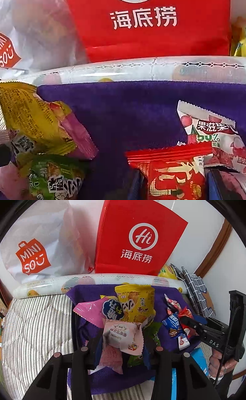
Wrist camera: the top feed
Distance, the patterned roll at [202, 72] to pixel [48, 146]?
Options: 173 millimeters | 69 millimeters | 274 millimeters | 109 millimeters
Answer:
173 millimeters
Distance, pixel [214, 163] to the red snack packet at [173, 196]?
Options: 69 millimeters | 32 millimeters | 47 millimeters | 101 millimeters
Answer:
47 millimeters
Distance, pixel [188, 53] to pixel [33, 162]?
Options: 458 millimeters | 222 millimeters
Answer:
222 millimeters
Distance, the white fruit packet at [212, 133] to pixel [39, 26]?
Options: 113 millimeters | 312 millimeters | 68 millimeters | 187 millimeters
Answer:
312 millimeters
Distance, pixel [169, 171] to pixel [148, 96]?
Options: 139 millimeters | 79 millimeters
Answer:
139 millimeters
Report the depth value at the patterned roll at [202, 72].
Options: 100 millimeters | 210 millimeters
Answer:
210 millimeters
